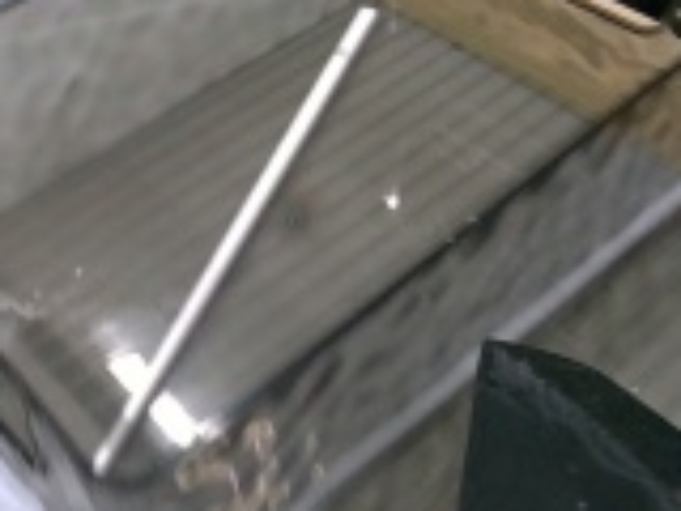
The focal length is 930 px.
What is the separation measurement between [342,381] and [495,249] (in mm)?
55

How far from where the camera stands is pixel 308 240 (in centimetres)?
31.9

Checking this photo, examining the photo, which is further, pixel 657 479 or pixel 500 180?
pixel 500 180

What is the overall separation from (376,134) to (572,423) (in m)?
0.276

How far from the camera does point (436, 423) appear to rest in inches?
7.57

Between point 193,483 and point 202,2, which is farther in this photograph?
point 202,2

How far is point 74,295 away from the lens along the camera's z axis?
0.973ft

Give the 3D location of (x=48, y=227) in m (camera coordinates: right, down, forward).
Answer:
(-0.102, -0.010, 0.315)

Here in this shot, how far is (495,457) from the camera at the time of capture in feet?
0.328

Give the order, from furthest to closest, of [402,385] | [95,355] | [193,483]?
[95,355]
[402,385]
[193,483]

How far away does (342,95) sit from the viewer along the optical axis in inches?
14.51

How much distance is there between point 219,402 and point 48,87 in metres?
0.123

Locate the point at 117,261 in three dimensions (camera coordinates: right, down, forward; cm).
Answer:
(-7.5, 0.2, 30.7)

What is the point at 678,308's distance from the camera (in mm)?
312

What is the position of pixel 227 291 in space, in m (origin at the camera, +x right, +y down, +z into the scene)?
(-0.037, 0.012, 0.301)

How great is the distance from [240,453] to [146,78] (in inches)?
7.26

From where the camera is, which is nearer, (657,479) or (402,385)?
(657,479)

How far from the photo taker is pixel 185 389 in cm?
27.5

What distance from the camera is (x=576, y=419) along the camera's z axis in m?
0.088

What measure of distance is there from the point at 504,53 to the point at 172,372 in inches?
7.67

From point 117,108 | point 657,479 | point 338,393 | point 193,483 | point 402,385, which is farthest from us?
point 117,108

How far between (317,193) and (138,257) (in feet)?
0.221

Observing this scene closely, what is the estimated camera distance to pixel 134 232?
0.316 m
